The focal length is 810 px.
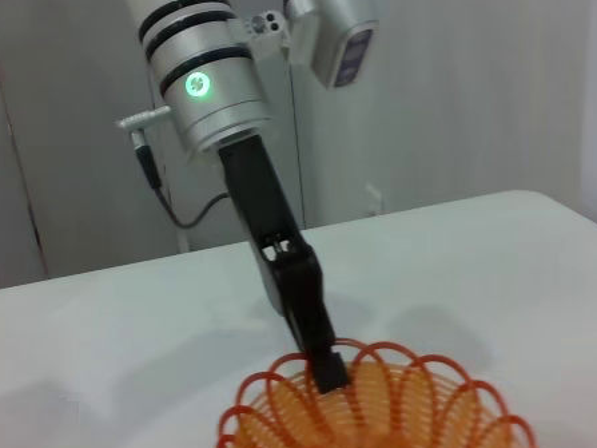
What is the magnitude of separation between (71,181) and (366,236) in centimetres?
129.2

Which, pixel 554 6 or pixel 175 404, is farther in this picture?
pixel 554 6

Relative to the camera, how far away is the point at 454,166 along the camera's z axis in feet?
3.728

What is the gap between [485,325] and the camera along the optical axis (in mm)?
635

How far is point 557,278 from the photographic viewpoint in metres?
0.698

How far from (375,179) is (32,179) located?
2.893 ft

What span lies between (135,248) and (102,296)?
135.6cm

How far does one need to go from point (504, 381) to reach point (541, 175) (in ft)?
1.339

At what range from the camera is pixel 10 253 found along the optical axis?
1.974 m

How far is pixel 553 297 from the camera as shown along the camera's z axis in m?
0.670

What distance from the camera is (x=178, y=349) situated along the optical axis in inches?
24.49

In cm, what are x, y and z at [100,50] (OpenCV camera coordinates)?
(-44.2, -38.8, 180.6)

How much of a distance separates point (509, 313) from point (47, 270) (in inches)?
62.08

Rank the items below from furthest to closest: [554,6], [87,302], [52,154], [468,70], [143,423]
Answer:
[52,154], [468,70], [554,6], [87,302], [143,423]

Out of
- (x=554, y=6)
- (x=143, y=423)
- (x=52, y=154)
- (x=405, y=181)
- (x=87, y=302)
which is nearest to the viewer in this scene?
(x=143, y=423)

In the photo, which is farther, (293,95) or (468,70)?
(293,95)

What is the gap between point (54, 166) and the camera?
6.244ft

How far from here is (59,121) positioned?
1.858 m

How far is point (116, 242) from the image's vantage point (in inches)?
79.72

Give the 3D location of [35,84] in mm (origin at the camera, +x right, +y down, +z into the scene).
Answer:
(-590, -312, 1809)

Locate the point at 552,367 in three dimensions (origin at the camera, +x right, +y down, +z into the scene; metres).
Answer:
(0.179, 0.101, 0.582)

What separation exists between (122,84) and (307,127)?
1.436 feet

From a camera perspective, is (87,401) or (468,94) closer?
(87,401)
